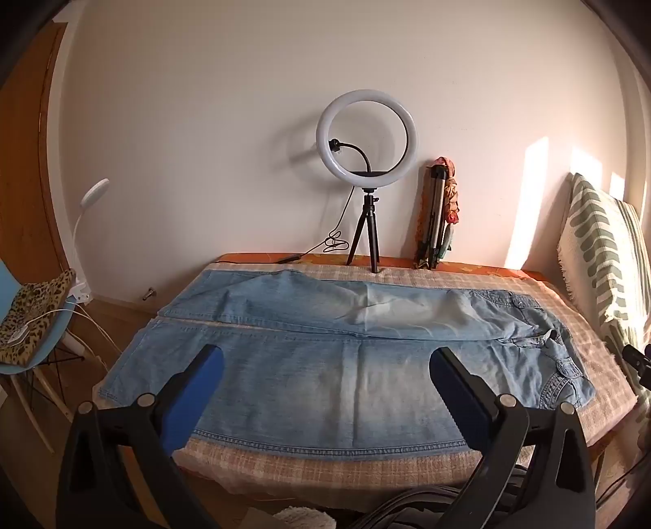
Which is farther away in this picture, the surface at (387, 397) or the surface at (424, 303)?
The surface at (424, 303).
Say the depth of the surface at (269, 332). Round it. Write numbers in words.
Eighteen inches.
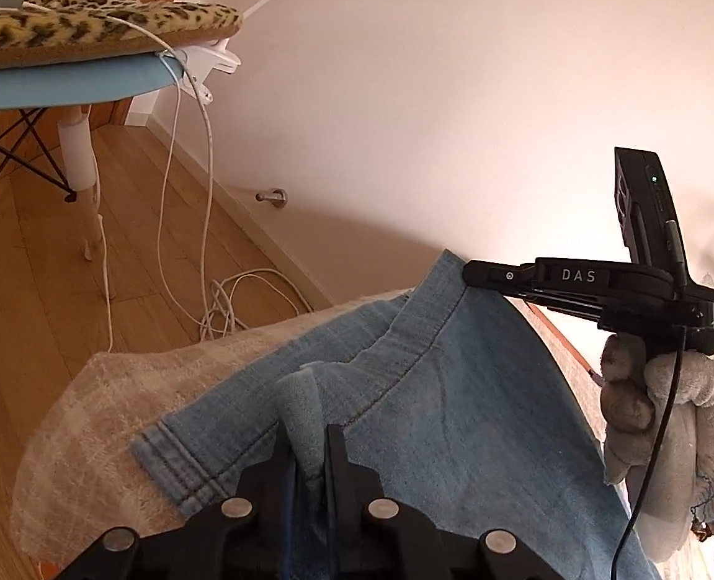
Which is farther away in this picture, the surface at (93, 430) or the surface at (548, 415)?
The surface at (548, 415).
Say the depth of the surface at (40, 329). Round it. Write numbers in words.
Seventeen inches.
